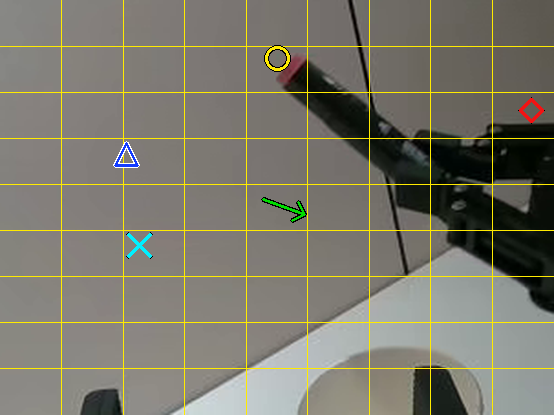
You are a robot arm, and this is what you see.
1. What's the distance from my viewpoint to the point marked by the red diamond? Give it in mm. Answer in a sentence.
The camera depth at the point marked by the red diamond is 721mm.
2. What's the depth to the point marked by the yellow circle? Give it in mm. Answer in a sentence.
The camera depth at the point marked by the yellow circle is 557mm.
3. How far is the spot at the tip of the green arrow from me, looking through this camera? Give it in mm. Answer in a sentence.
The z-distance from the camera to the spot at the tip of the green arrow is 608mm.
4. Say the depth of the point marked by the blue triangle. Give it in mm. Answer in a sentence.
From where the picture was taken, the point marked by the blue triangle is about 512mm away.
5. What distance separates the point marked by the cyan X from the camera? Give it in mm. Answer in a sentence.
The camera sees the point marked by the cyan X at a depth of 535mm.
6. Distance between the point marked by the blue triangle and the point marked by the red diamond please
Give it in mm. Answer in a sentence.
A straight line from the point marked by the blue triangle to the point marked by the red diamond would be 419mm long.
